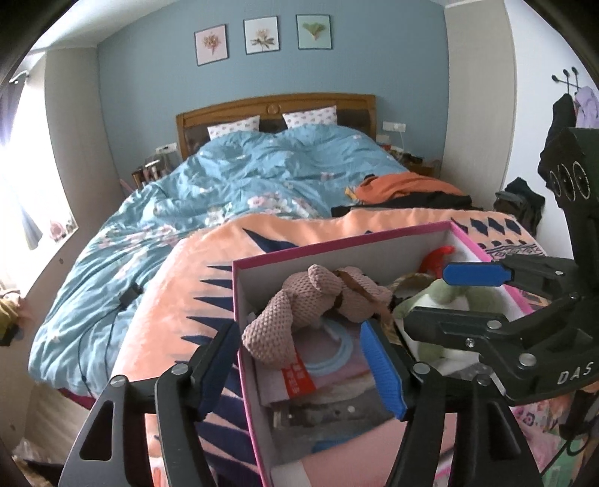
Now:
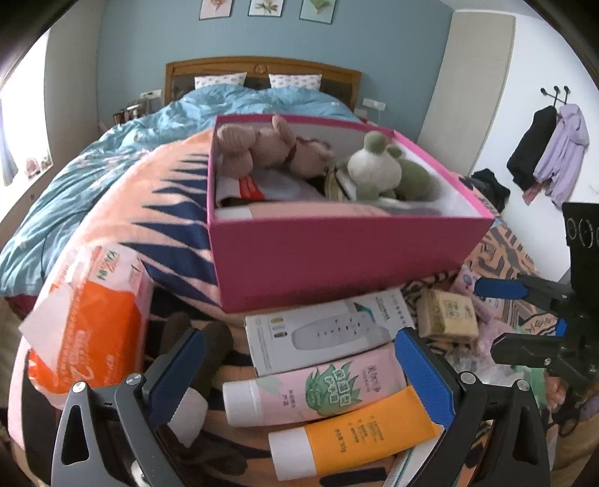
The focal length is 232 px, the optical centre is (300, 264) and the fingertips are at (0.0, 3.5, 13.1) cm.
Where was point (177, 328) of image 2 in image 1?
out of view
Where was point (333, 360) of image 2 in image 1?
out of view
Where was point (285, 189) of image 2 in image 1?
[336, 353]
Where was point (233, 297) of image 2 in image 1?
out of view
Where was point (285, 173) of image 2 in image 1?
[332, 318]
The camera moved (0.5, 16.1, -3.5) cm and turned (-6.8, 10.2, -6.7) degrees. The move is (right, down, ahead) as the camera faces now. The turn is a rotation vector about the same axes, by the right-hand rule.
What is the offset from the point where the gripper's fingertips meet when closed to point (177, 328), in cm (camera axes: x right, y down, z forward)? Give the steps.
Match in image 1: out of view, so can't triangulate
Depth by eye ~ 15.4 cm
Right of the camera ~ -9.4 cm
Down from the camera ~ 4.9 cm
Offset = (right, down, depth) - fingertips = (-9.4, 4.9, 15.4) - (0.0, 3.5, 13.1) = (-9.4, 1.4, 2.3) cm
Is that point where the fingertips would close? no
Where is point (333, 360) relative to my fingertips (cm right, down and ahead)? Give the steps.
Match in image 1: out of view, so can't triangulate
Depth by eye ~ 16.4 cm
Right of the camera ~ 2.4 cm
Down from the camera ~ 7.2 cm
Offset = (right, down, depth) - fingertips = (2.4, 7.2, 16.4) - (0.0, 3.5, 13.1) = (2.4, 3.7, 3.3) cm
Is that point where the fingertips would close? no
